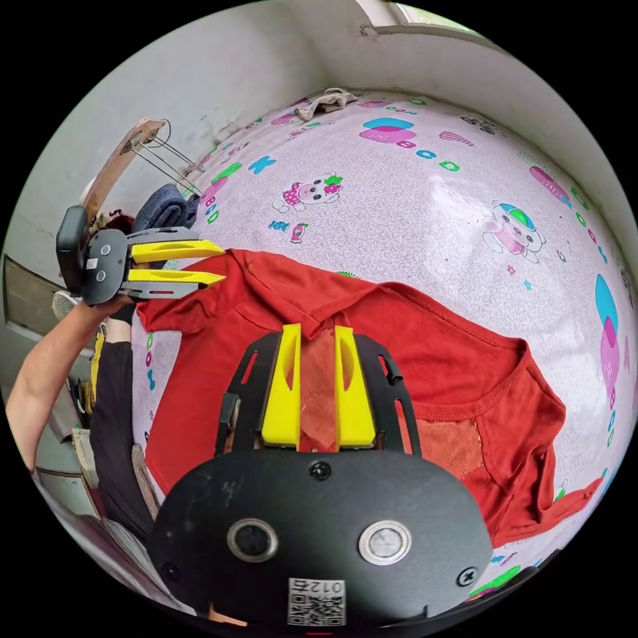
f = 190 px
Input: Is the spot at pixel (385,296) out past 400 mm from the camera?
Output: No
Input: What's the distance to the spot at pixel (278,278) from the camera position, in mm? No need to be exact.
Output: 327 mm
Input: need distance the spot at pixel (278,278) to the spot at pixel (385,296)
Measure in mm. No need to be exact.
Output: 186 mm
